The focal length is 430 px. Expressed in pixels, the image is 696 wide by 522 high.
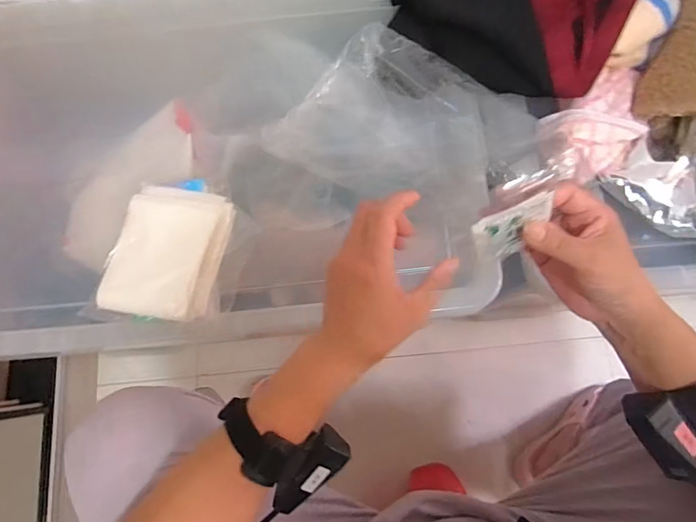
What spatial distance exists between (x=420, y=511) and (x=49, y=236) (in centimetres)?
60.9

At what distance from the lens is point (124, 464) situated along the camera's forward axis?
0.34 meters

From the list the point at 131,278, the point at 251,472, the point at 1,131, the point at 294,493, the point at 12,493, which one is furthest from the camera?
the point at 12,493

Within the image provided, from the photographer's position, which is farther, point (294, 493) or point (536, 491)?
point (536, 491)

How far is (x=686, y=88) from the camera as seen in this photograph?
1.448 feet

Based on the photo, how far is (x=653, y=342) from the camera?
321 millimetres

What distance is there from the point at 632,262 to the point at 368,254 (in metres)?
0.20

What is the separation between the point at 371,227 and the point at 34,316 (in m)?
0.53

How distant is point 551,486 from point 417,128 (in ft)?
1.47

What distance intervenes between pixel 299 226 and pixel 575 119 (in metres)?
0.34

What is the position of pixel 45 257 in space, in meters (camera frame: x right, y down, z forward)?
(-0.428, -0.005, 0.604)

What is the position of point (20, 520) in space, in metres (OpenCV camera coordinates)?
(-0.558, 0.441, 0.725)

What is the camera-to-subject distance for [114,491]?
33.7cm

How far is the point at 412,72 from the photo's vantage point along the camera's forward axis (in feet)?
1.62

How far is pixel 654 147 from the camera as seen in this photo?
0.50 m

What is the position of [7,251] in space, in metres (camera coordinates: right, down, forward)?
(-0.448, -0.013, 0.562)

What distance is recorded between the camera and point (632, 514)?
432 millimetres

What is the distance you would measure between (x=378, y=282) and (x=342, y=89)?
31.5 cm

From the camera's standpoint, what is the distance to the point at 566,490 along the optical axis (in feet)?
1.55

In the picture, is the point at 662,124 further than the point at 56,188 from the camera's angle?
No

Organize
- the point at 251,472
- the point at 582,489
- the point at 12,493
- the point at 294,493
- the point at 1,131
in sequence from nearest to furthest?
the point at 251,472, the point at 294,493, the point at 582,489, the point at 1,131, the point at 12,493

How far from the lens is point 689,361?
0.32 metres
